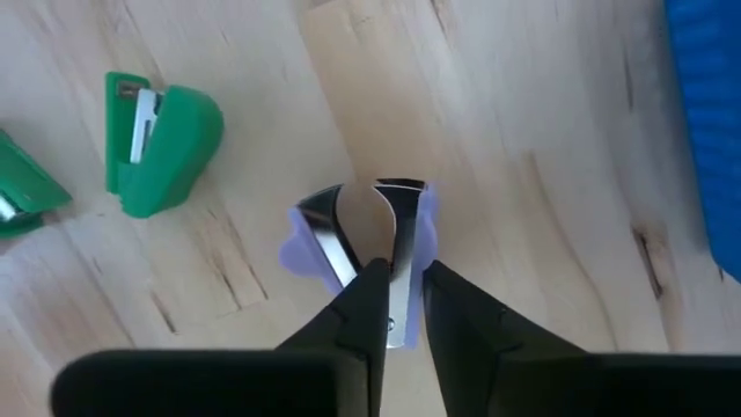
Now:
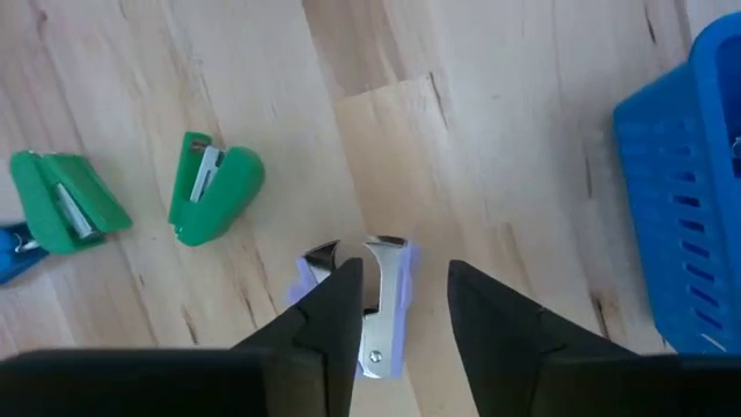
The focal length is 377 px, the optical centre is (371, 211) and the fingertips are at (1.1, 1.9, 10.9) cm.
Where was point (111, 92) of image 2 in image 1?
[9, 32]
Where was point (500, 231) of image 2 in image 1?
[521, 162]
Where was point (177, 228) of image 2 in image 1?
[121, 198]
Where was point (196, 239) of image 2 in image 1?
[144, 208]
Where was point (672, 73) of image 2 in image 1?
out of view
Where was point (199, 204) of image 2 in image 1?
[141, 165]
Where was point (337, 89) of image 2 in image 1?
[301, 0]
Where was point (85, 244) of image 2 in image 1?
[14, 230]
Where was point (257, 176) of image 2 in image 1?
[213, 123]
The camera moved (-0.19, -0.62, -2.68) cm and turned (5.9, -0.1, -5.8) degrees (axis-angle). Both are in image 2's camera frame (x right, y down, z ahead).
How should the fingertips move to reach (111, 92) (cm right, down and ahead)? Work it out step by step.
Same point in image 1: (9, 32)
Lens distortion: small
Without the rotation = (9, 32) rotated by (-5.9, 0.1, 5.8) degrees = (44, 44)
Parallax in x = 44 - 111 = -67 px
Pixels from centre = 44 - 371 = -327 px
Depth = (focal length × move right - pixels from centre × move ahead) / parallax = (377 × (-0.19) - (-327) × (-2.68)) / (-67) = (-71.63 - 876.36) / (-67) = -947.99 / (-67) = 14.1 cm
Right of the camera ≈ -9.9 cm
Down from the camera ≈ -4.5 cm
From the fingertips = (right, down, depth) - fingertips = (-9.9, -4.5, 14.1) - (1.1, 1.9, 10.9) = (-11.0, -6.4, 3.2) cm
Between the fingers? no
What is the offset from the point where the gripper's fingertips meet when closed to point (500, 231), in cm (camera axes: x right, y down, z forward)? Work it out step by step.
Same point in image 1: (521, 162)
Lens distortion: small
Without the rotation = (521, 162) rotated by (-5.9, 0.1, 5.8) degrees = (523, 216)
Parallax in x = 523 - 500 = 23 px
Pixels from centre = 523 - 371 = 152 px
Depth = (focal length × move right - pixels from centre × move ahead) / parallax = (377 × (-0.19) - 152 × (-2.68)) / 23 = (-71.63 - (-407.36)) / 23 = 335.73 / 23 = 14.6 cm
Right of the camera = (x - centre x) × depth / focal length = (500 - 371) × 14.6 / 377 = 5.0 cm
Down from the camera = (y - centre y) × depth / focal length = (231 - 211) × 14.6 / 377 = 0.8 cm
From the fingertips = (right, down, depth) - fingertips = (5.0, 0.8, 14.6) - (1.1, 1.9, 10.9) = (3.9, -1.1, 3.7) cm
Between the fingers? no
